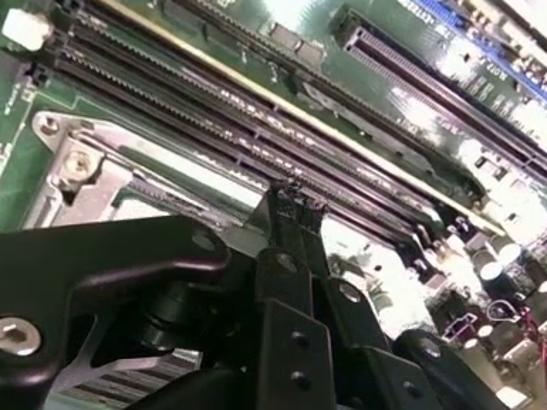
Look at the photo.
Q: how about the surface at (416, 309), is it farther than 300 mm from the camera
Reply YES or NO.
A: NO
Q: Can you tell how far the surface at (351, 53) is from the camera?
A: 157 mm or so.
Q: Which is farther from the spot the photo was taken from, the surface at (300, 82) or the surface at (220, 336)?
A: The surface at (300, 82) is farther.
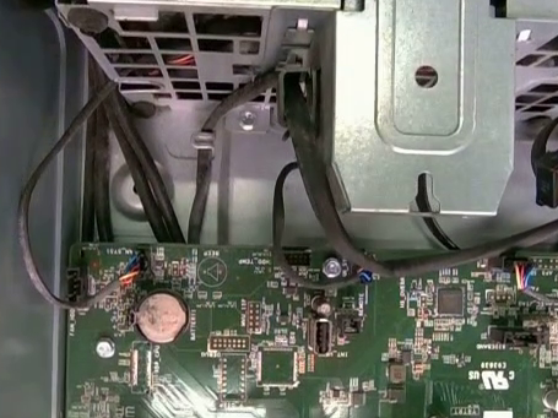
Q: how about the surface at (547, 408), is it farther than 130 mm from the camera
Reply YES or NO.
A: YES
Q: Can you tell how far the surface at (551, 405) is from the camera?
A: 207 mm or so.
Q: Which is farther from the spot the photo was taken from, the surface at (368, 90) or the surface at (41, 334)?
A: The surface at (41, 334) is farther.
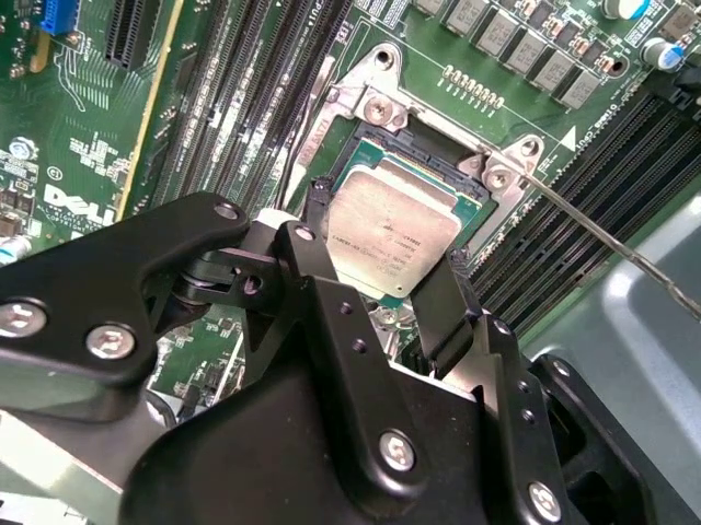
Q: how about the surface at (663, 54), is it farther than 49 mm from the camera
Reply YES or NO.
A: YES
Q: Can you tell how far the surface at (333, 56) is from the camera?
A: 128 mm or so.
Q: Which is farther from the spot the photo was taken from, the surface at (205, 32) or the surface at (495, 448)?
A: The surface at (205, 32) is farther.
